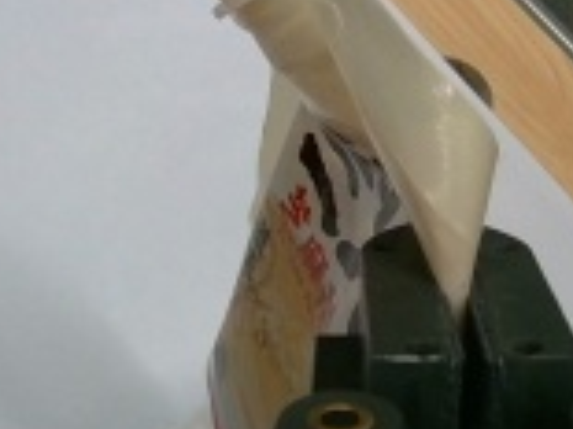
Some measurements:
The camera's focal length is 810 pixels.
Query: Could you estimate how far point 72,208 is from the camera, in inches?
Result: 14.2 in.
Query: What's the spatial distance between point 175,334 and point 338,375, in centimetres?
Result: 26.8 cm.
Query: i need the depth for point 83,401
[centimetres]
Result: 32.6 cm.
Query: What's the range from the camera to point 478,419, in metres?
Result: 0.077 m.
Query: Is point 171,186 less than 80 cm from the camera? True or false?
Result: True.
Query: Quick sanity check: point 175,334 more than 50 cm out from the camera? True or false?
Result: False.
